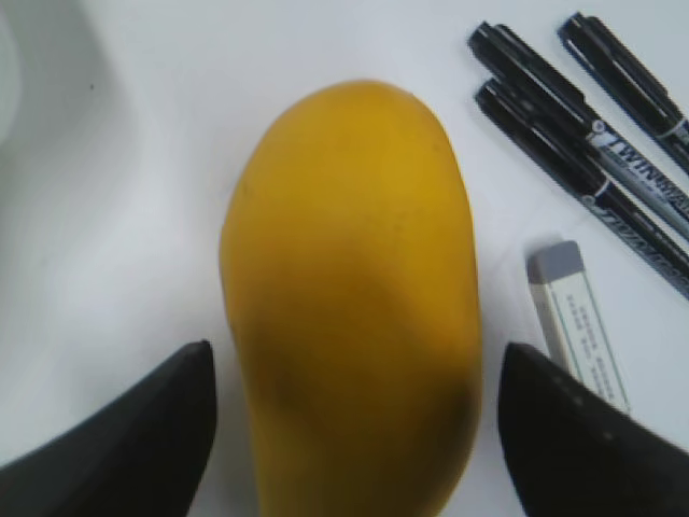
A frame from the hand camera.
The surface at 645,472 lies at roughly 7.0 centimeters from the camera.
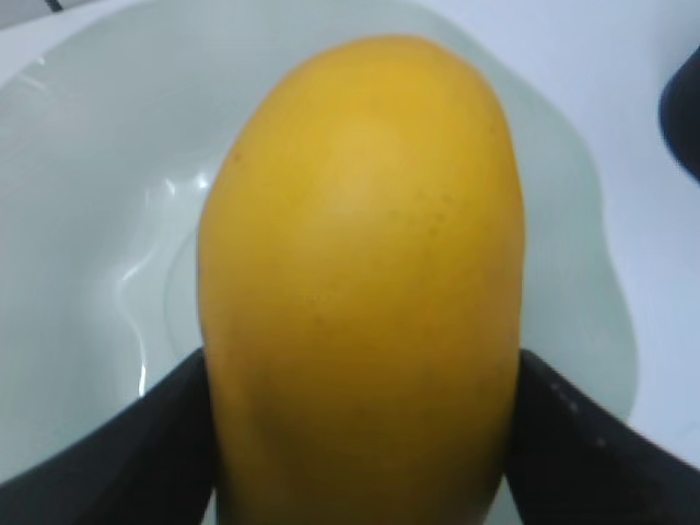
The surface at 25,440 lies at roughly 16.6 centimeters from the camera.
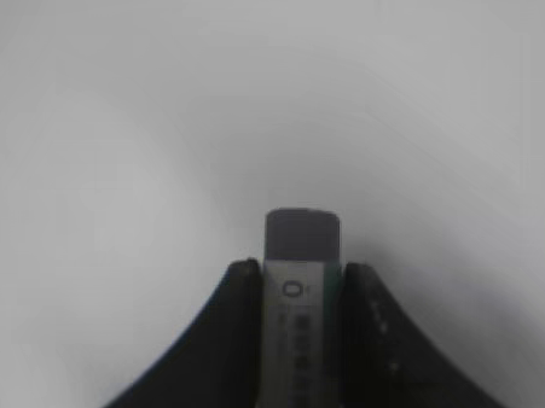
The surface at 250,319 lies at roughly 10.2 centimeters from the camera.
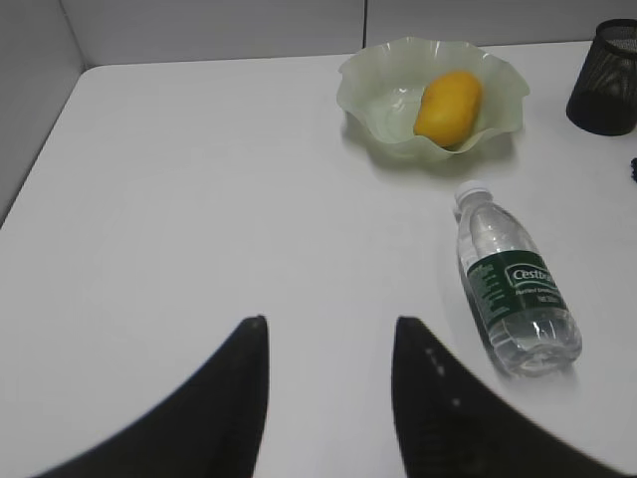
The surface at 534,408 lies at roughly 34.7 centimeters from the camera.
